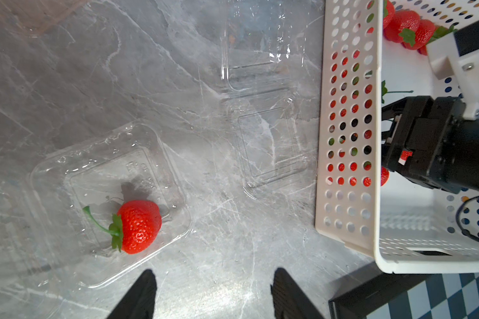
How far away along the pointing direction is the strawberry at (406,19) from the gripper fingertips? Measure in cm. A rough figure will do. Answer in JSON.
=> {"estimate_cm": 29}
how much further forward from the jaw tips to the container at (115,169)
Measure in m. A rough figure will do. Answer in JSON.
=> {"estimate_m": 0.11}
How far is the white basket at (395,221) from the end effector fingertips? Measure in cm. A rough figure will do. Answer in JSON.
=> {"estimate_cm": 35}
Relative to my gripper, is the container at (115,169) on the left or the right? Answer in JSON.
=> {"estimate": "left"}
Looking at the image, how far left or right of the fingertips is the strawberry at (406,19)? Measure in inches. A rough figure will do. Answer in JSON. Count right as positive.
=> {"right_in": 10}
